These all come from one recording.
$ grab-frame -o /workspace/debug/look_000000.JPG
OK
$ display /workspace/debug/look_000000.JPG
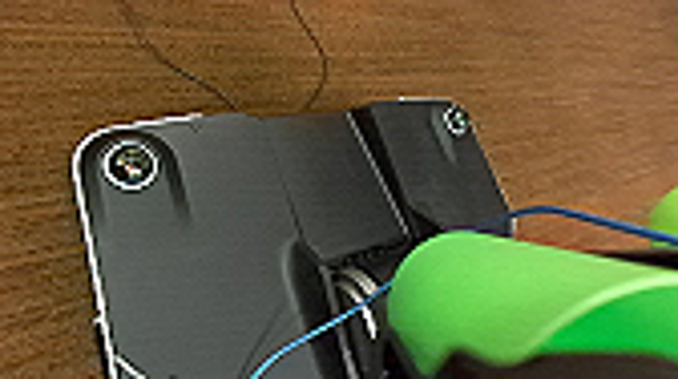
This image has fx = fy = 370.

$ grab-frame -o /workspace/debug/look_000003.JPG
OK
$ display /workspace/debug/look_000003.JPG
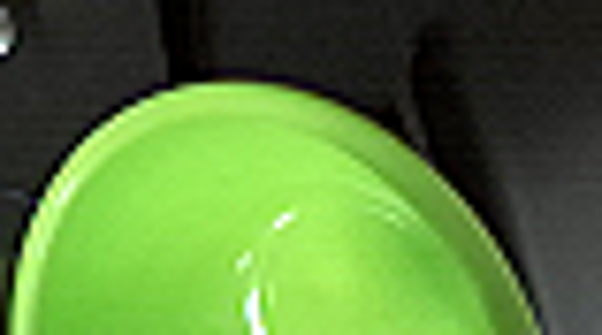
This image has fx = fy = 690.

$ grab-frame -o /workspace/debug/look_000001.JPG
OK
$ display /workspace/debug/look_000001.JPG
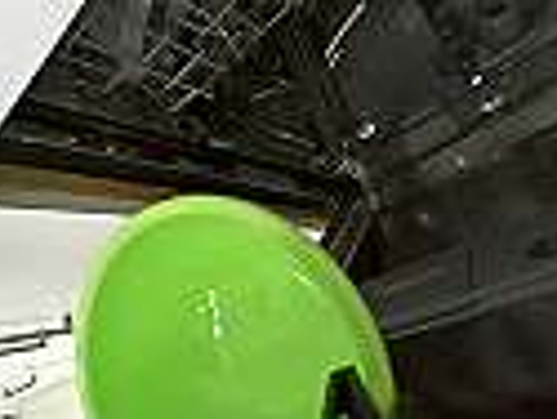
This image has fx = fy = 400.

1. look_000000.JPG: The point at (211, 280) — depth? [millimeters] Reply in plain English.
I'd estimate 415 millimetres.
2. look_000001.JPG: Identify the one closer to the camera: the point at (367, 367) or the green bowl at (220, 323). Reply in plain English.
The point at (367, 367) is closest.
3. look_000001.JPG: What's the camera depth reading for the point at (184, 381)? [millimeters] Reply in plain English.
It's about 175 millimetres away.
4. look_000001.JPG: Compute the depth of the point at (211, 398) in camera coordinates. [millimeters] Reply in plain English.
Approximately 174 millimetres.
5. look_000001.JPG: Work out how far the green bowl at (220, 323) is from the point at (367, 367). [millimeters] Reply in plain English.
Straight line: 81 millimetres.
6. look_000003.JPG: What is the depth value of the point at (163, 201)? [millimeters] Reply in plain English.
Roughly 171 millimetres from the viewpoint.
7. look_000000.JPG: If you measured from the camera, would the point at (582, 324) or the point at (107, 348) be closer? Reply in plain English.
The nearer one is the point at (582, 324).
